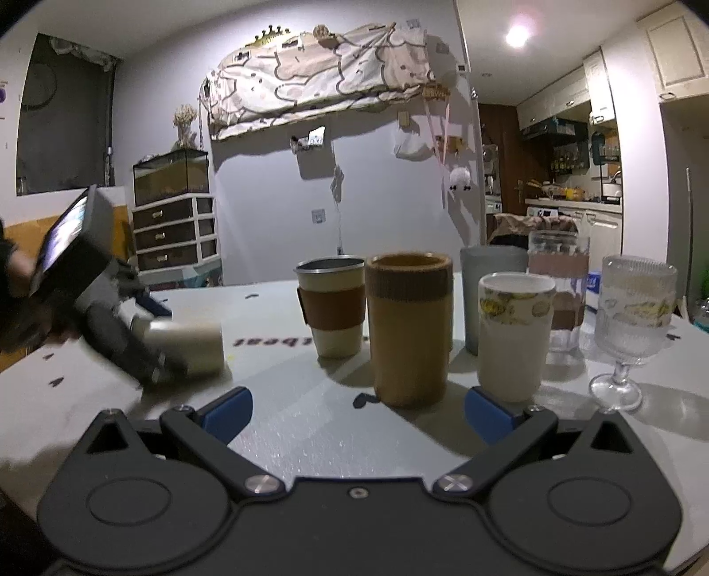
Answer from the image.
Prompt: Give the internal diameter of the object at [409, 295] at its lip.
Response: 62 millimetres

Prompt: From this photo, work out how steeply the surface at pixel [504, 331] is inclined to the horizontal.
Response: 82°

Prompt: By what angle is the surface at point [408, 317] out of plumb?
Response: 2°

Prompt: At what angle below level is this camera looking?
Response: 15°

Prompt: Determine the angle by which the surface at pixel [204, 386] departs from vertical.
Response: 90°

